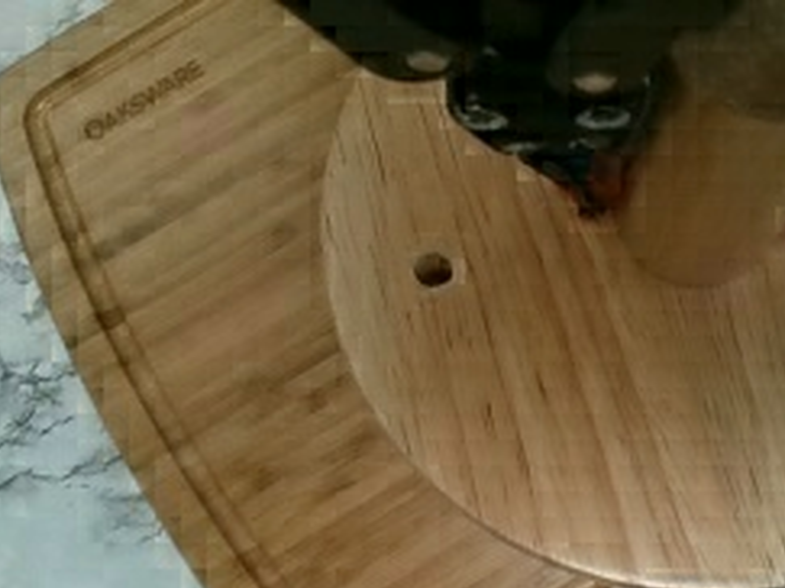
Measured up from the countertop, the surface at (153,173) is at two centimetres.
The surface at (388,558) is two centimetres above the countertop.
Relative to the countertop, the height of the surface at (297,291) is two centimetres.
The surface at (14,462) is zero centimetres above the countertop.
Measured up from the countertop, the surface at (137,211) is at two centimetres.
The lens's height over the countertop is thirty-seven centimetres.
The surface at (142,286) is two centimetres above the countertop.
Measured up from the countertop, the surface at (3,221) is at zero centimetres.
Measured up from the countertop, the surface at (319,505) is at two centimetres.
